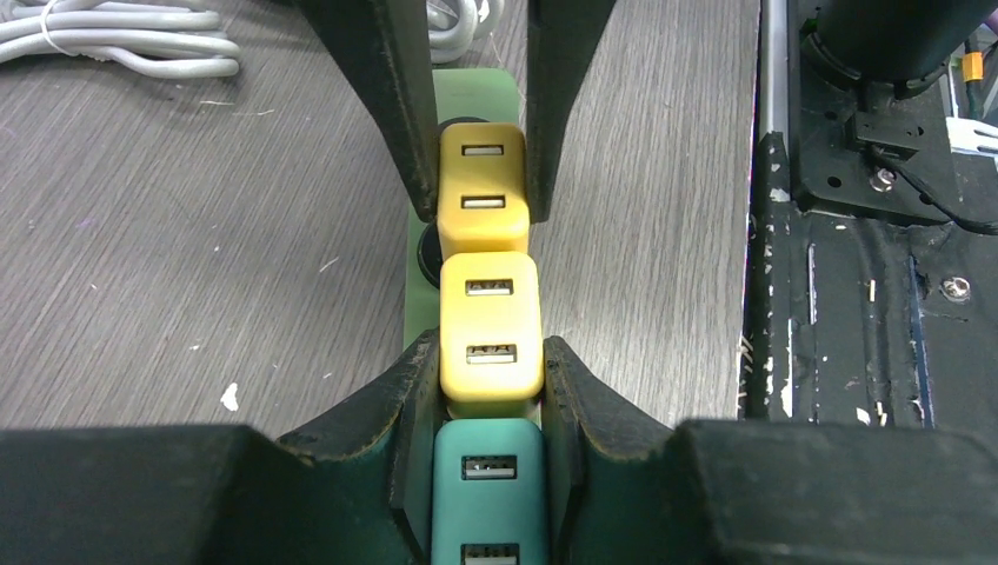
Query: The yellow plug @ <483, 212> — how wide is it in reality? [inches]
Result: About 0.9 in.
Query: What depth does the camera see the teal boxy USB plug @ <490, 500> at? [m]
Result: About 0.109 m.
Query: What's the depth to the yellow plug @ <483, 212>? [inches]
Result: About 5.4 in.
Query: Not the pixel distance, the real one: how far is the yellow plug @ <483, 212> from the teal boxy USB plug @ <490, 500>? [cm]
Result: About 7.2 cm.
